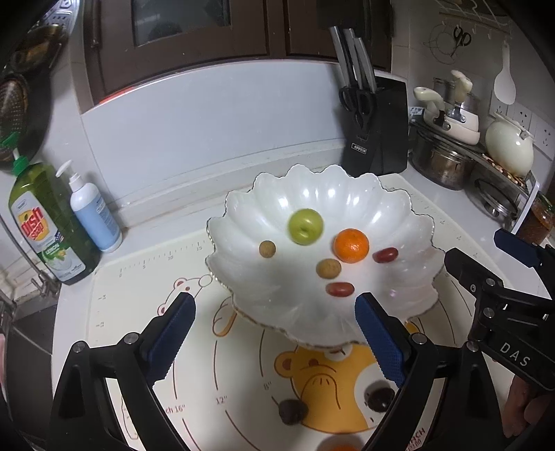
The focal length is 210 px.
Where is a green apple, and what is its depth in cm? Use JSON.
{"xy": [305, 224], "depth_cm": 26.5}
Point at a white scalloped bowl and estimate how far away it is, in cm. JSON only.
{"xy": [280, 291], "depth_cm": 24.3}
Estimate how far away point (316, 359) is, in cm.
19.2
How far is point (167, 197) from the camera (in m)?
0.367
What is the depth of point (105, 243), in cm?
29.6
